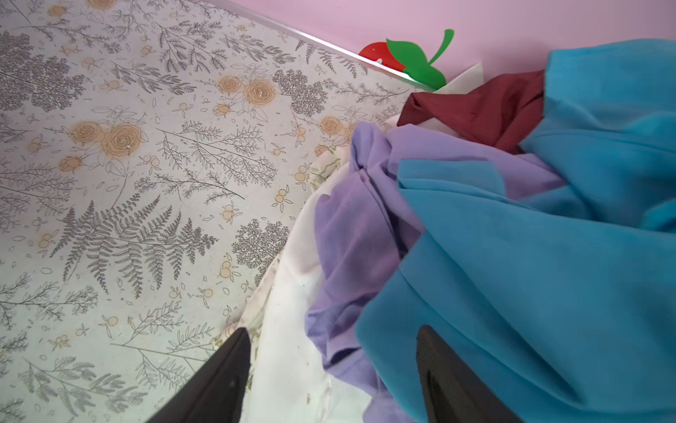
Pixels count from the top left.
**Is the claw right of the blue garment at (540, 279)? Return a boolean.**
false

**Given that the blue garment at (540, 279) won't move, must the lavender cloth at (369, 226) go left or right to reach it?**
right

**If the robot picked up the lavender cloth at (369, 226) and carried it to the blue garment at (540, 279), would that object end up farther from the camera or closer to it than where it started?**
closer

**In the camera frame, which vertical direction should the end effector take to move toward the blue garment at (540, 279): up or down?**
up

